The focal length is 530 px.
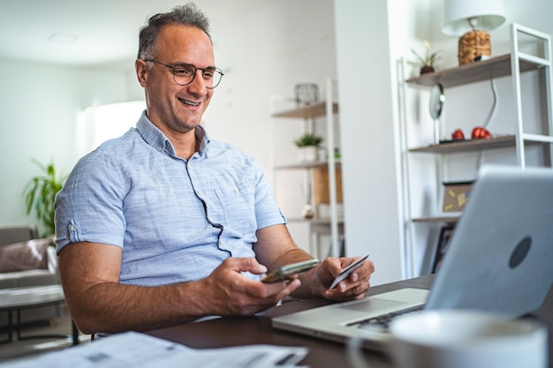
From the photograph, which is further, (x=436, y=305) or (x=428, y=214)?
(x=428, y=214)

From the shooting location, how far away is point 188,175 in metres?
1.36

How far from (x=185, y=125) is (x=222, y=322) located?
73cm

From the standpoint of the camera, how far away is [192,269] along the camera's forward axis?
4.12 ft

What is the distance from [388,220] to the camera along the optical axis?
302 cm

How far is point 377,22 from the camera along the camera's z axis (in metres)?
3.04

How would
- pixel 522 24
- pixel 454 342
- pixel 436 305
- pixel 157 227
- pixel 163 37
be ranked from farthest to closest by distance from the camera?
pixel 522 24 → pixel 163 37 → pixel 157 227 → pixel 436 305 → pixel 454 342

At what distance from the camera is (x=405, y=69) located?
3064 mm

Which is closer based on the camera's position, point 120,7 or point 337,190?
point 337,190

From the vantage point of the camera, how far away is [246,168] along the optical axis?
152 cm

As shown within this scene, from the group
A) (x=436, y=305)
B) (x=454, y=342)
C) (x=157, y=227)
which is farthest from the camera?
(x=157, y=227)

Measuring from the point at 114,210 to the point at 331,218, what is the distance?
2.37 meters

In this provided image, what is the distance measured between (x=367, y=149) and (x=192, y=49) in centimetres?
184

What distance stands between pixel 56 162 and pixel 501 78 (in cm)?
577

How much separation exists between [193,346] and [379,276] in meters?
2.51

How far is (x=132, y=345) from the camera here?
63cm

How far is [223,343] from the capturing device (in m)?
0.70

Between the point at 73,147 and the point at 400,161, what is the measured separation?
17.5 ft

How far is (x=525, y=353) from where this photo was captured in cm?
36

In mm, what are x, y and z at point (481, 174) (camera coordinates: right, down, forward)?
(186, -9, 482)

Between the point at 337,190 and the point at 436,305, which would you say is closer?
the point at 436,305

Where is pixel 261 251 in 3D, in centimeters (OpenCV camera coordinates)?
(-4, 19, 147)

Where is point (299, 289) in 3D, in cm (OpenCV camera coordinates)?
(5, 24, 119)
